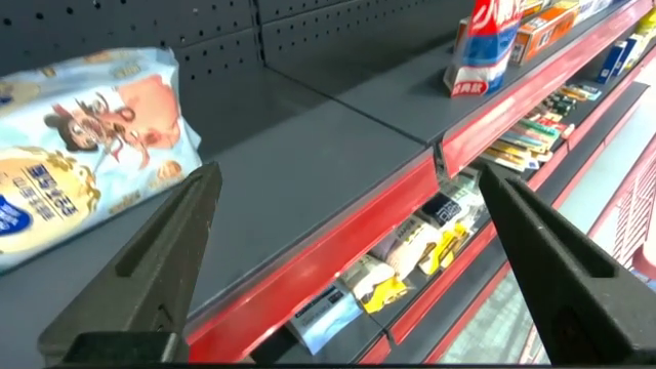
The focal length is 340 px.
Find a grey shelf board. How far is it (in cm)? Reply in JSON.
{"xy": [306, 154], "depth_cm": 33.2}
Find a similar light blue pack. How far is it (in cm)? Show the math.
Position in the image: (88, 144)
Endpoints: (58, 63), (104, 219)
Apparent span = sqrt((104 - 58)^2 + (219 - 63)^2) = 163 px
True span ≈ 12.2 cm
Distance from the camera = focal length * true span / apparent span = 340 * 12.2 / 163 = 25.4 cm
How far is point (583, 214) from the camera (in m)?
1.482
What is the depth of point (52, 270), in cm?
24.7
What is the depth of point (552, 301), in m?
0.087
